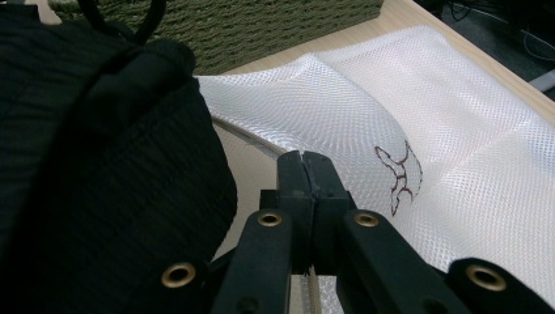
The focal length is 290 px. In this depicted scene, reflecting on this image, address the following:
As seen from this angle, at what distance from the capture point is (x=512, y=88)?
358mm

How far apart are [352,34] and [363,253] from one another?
0.396 meters

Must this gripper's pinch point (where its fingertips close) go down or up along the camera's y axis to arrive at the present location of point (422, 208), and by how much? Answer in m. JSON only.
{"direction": "down", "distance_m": 0.042}

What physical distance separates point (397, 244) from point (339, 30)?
0.393 m

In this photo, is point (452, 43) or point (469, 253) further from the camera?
point (452, 43)

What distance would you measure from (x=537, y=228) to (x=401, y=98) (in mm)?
179

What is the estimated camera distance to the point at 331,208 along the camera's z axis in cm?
8.1

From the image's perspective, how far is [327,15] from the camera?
36.6 cm

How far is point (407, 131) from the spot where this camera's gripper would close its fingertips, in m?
0.241

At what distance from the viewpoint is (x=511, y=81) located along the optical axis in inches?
14.29

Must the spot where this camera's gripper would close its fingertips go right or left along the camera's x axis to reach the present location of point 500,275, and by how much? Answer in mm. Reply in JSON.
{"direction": "right", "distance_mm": 35}

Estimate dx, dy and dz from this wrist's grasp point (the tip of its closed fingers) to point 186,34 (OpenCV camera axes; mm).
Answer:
(-99, -128, 169)

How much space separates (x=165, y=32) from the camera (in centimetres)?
26.8

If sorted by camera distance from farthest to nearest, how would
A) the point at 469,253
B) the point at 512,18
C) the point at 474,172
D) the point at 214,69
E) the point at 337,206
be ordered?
1. the point at 512,18
2. the point at 214,69
3. the point at 474,172
4. the point at 469,253
5. the point at 337,206

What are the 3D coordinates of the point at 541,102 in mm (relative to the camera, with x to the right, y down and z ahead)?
(323, -66, 346)

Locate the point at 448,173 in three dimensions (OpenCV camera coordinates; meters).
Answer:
(0.172, 0.017, 0.285)

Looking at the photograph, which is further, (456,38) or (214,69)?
(456,38)

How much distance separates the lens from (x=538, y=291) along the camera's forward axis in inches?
9.12

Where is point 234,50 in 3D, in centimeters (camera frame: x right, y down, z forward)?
(-4.9, -12.3, 32.8)

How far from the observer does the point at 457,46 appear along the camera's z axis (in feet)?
1.298

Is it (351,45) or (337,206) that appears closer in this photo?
(337,206)

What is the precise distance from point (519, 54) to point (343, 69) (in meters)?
1.557

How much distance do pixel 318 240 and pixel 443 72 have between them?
1.189 ft

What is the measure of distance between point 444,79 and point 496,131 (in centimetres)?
8.7

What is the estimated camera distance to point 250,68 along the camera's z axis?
34.9cm

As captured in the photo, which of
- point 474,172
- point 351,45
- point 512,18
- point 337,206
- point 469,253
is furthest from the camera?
point 512,18

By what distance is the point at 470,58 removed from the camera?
375 mm
